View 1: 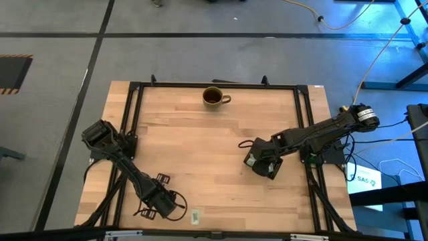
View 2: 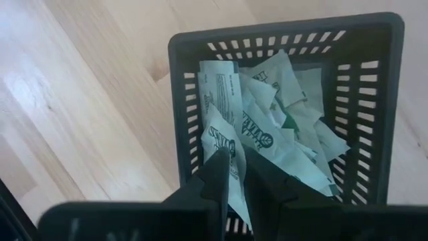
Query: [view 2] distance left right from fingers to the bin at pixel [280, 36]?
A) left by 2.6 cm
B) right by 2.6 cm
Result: B) right by 2.6 cm
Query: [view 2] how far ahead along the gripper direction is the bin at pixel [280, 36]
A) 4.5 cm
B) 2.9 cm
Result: B) 2.9 cm
